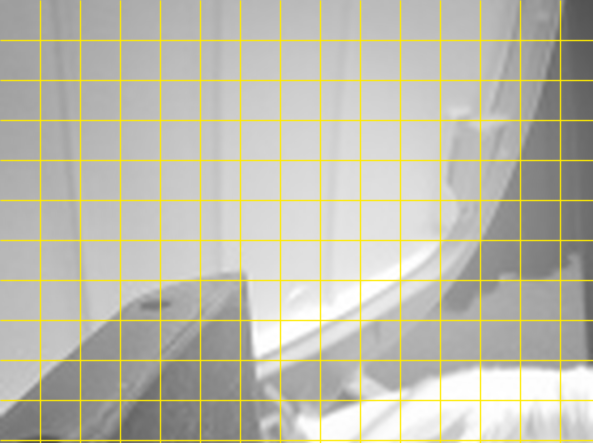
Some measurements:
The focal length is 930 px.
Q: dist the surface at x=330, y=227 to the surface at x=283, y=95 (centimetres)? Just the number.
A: 4.2
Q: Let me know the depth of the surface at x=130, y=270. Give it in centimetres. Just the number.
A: 21.4
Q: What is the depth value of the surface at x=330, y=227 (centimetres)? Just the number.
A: 24.6
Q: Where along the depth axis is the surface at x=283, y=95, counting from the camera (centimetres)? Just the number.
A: 22.0
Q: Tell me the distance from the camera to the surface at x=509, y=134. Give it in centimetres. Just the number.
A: 26.2
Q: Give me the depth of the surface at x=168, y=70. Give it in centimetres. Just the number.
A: 20.0
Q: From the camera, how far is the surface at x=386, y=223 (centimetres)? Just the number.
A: 25.7
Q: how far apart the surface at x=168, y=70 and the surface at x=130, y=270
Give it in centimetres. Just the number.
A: 4.5
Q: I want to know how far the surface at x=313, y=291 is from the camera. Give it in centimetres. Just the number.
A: 25.0
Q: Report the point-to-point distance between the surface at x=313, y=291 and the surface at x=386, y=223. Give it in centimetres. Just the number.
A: 2.8
